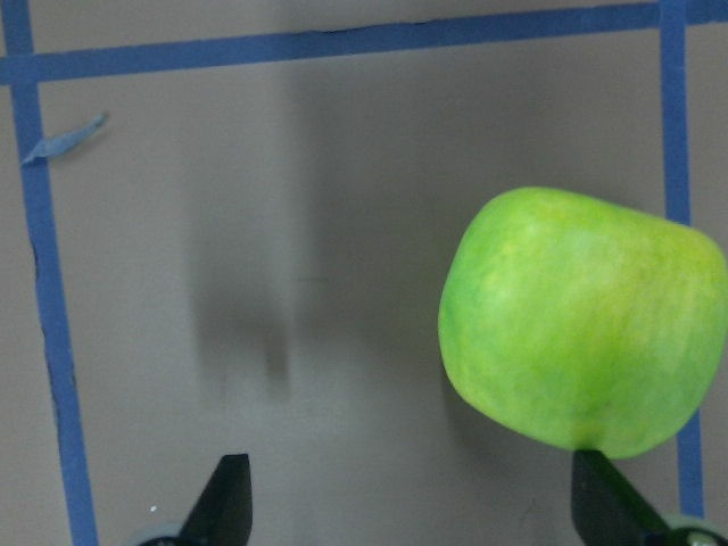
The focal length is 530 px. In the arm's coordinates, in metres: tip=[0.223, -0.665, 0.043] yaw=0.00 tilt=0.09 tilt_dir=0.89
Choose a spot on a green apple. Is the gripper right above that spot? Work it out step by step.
Green apple: pixel (582, 323)
Going straight down, the gripper lands at: (394, 420)
Offset right in the image ≈ 0.049 m
Offset up in the image ≈ 0.044 m
Image right, in the arm's axes = (cos(yaw), sin(yaw)) = (cos(0.00), sin(0.00)) = (1.000, 0.000)
Image up, in the arm's axes = (-sin(yaw), cos(yaw)) = (0.000, 1.000)
Move = offset right × image right + offset up × image up = 0.049 × (1.000, 0.000) + 0.044 × (0.000, 1.000) = (0.049, 0.044) m
New position = tip + move = (0.223, -0.665) + (0.049, 0.044) = (0.272, -0.621) m
Length of the move = √(0.049² + 0.044²) = 0.066 m
Lined up (within 0.02 m)? 0.066 ≥ 0.02, so no
